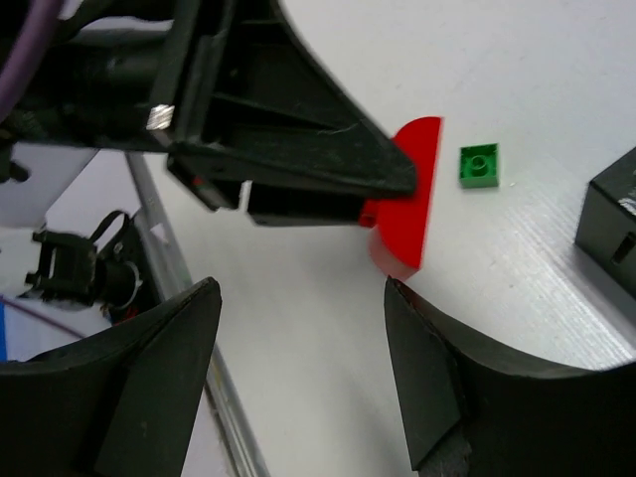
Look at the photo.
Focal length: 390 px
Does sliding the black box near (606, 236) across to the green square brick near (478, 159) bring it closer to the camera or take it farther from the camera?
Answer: Farther
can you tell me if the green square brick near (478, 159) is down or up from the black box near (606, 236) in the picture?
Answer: Up
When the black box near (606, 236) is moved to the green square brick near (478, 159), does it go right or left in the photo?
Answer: Left
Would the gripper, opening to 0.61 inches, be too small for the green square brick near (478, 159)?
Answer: Yes
